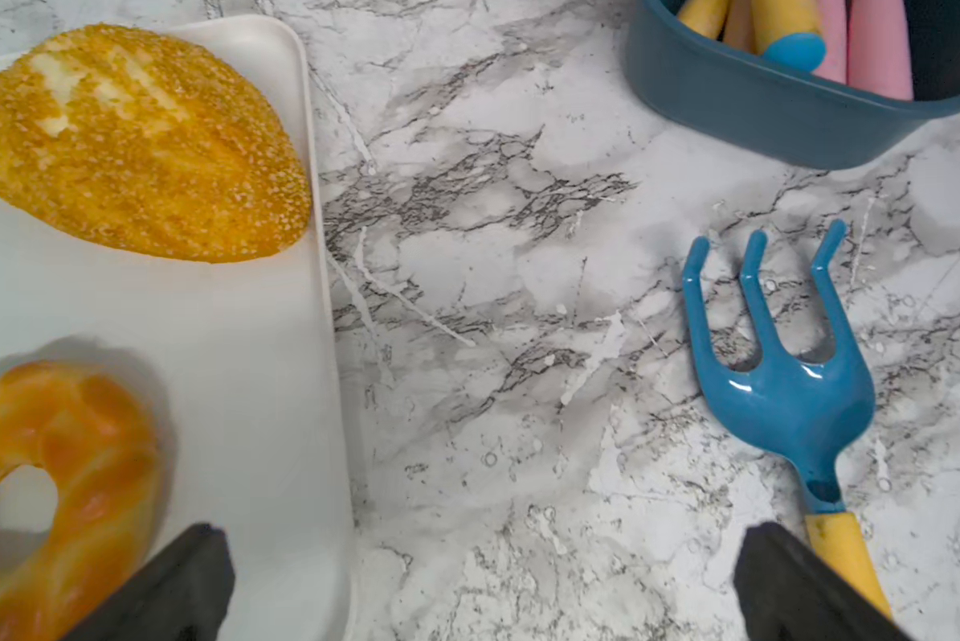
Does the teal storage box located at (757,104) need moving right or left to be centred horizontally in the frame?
left
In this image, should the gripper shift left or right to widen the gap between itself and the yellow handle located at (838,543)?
left
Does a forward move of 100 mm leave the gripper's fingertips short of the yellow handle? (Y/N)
N.
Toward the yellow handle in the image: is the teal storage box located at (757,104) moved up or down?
down
